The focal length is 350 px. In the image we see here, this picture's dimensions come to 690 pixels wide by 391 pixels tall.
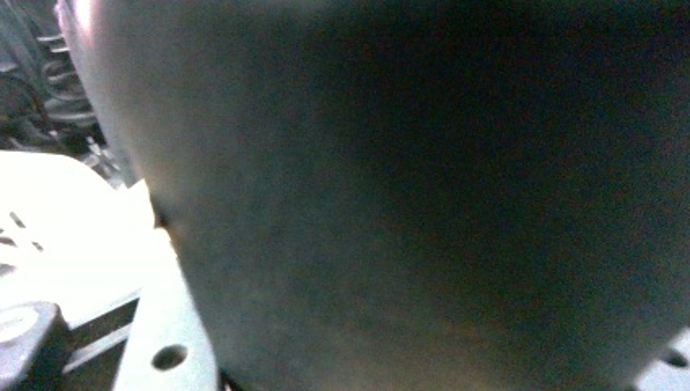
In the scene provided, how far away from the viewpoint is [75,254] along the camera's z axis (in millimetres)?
347

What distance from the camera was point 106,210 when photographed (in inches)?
11.19

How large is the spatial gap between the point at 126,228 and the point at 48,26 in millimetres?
1680

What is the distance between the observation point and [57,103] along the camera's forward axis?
1549 millimetres

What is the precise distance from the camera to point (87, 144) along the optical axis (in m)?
1.780

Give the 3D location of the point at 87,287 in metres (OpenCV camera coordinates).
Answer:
(-0.280, 0.101, 0.382)

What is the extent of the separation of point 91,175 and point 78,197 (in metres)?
0.040

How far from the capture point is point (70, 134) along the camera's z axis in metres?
1.658

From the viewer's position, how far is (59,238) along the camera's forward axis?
0.337 meters

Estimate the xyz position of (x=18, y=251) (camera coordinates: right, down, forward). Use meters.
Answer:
(-0.303, 0.053, 0.327)

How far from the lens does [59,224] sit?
32.1cm

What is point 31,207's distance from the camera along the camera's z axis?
0.319 m

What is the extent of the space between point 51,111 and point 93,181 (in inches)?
67.24

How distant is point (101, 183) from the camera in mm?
264

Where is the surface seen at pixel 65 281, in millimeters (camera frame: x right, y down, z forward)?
(-294, 91, 369)

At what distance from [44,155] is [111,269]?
128 mm
